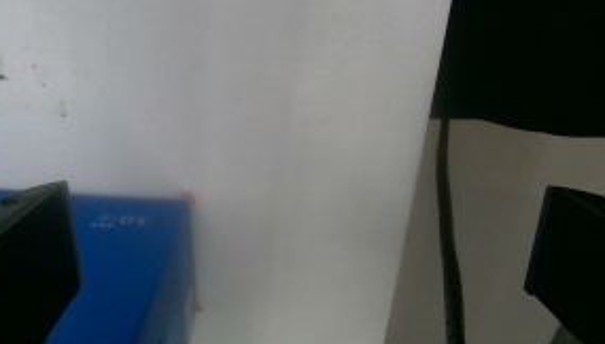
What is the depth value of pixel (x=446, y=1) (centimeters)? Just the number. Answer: 25.2
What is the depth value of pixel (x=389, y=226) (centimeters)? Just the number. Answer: 31.1
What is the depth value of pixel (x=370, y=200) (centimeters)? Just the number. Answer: 30.2
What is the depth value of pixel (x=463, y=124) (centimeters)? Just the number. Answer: 95.0
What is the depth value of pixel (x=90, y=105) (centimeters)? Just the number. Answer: 26.7
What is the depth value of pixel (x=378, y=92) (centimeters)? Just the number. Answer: 27.1
